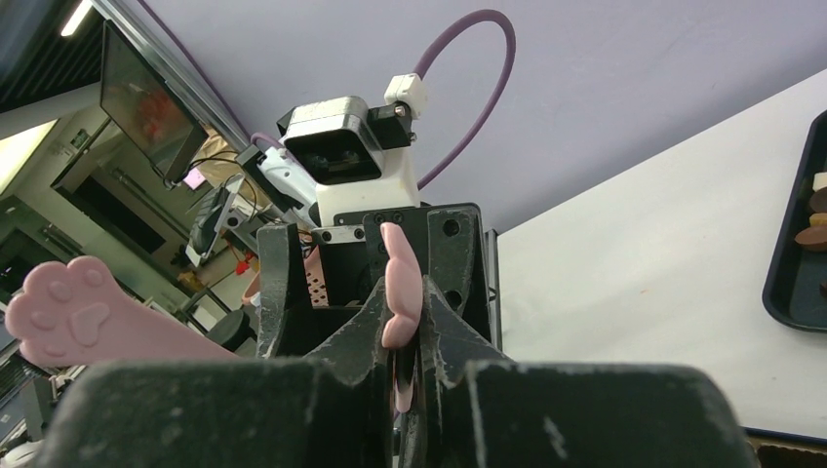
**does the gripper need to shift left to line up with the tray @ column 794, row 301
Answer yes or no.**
no

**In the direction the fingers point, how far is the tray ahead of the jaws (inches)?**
4.8 inches.

